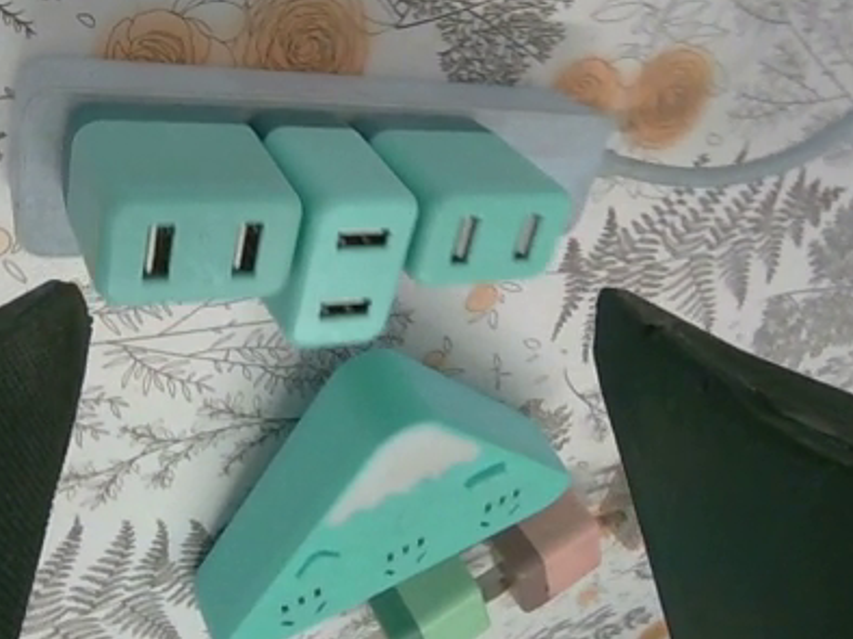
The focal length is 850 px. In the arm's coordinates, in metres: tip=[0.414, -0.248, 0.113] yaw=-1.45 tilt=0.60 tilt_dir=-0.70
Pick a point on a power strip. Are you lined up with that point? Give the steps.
Power strip: pixel (59, 139)
Going straight down, the gripper lands at: (278, 233)
Error right in the picture ≈ -0.034 m
Error up in the picture ≈ 0.008 m
Picture right, in the arm's axes = (cos(yaw), sin(yaw)) = (cos(-1.45), sin(-1.45)) = (0.121, -0.993)
Picture up, in the arm's axes = (-sin(yaw), cos(yaw)) = (0.993, 0.121)
Move = error right × picture right + error up × picture up = -0.034 × (0.121, -0.993) + 0.008 × (0.993, 0.121) = (0.004, 0.035) m
Goal = tip + move = (0.414, -0.248) + (0.004, 0.035) = (0.418, -0.213) m
Length of the move = √(0.004² + 0.035²) = 0.035 m
Lined up (within 0.02 m)? 0.035 ≥ 0.02, so no
